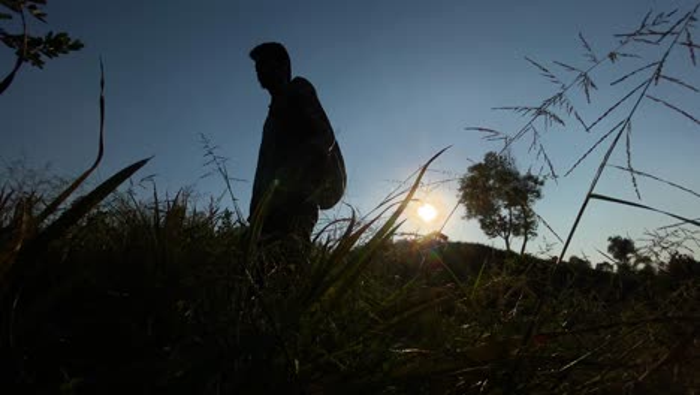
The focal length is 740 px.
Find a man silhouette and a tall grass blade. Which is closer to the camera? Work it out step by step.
Man silhouette: pixel (289, 150), depth ≈ 366.6 cm
Tall grass blade: pixel (379, 237), depth ≈ 202.1 cm
Comparison: 202.1 < 366.6
Closer to the camera: tall grass blade
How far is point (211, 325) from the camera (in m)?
1.82
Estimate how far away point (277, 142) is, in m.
3.75
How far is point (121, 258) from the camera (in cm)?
204.2
